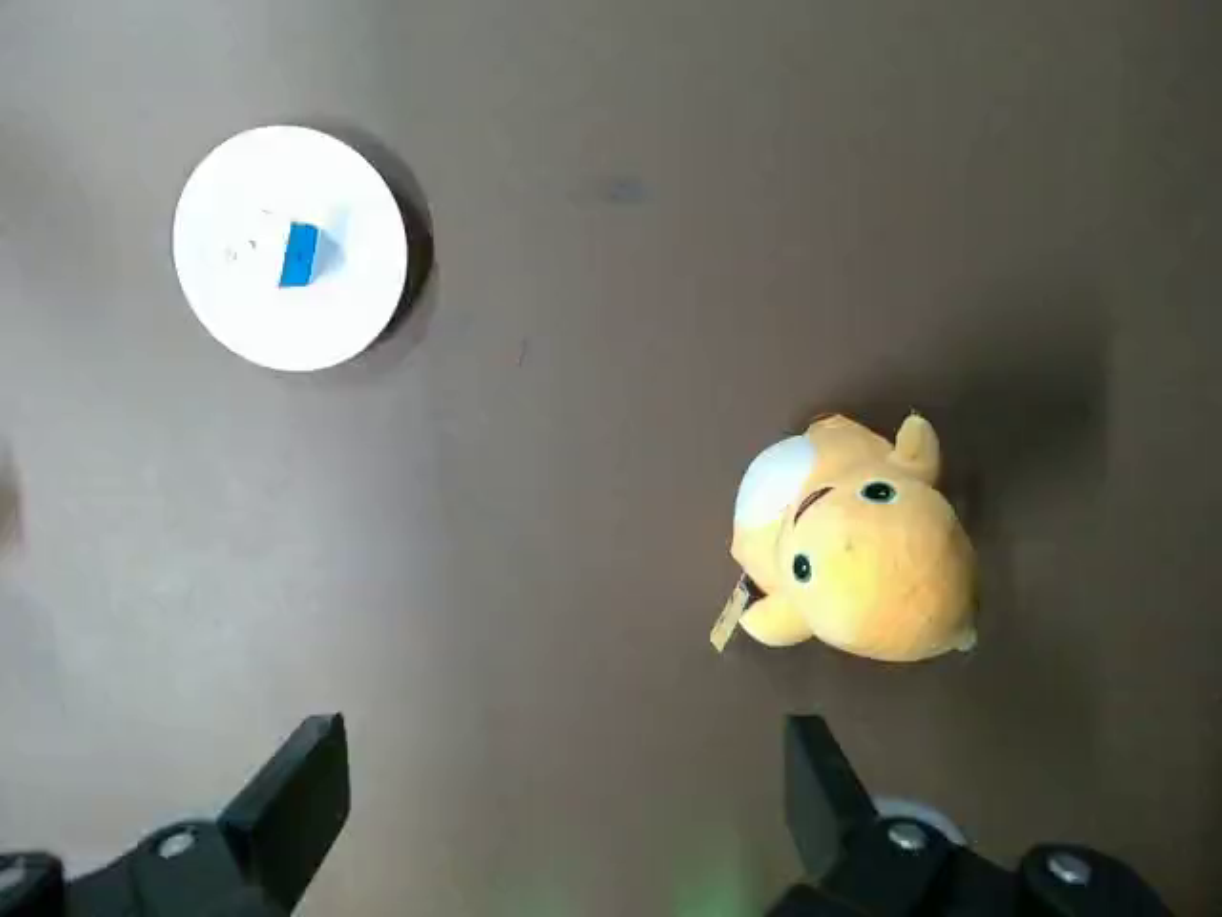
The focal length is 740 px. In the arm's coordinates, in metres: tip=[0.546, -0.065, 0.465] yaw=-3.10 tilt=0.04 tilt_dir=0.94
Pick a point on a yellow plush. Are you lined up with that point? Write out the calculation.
Yellow plush: at (860, 545)
Spot straight below the gripper: (619, 445)
Offset right in the picture ≈ 0.132 m
Offset up in the picture ≈ -0.027 m
Picture right, in the arm's axes = (cos(yaw), sin(yaw)) = (cos(-3.10), sin(-3.10)) = (-0.999, -0.042)
Picture up, in the arm's axes = (-sin(yaw), cos(yaw)) = (0.042, -0.999)
Move = offset right × picture right + offset up × picture up = 0.132 × (-0.999, -0.042) + (-0.027) × (0.042, -0.999) = (-0.133, 0.021) m
Target = tip + move = (0.546, -0.065) + (-0.133, 0.021) = (0.413, -0.044) m
Distance to move = √((-0.133)² + 0.021²) = 0.135 m
Lined up (within 0.02 m)? 0.135 ≥ 0.02, so no
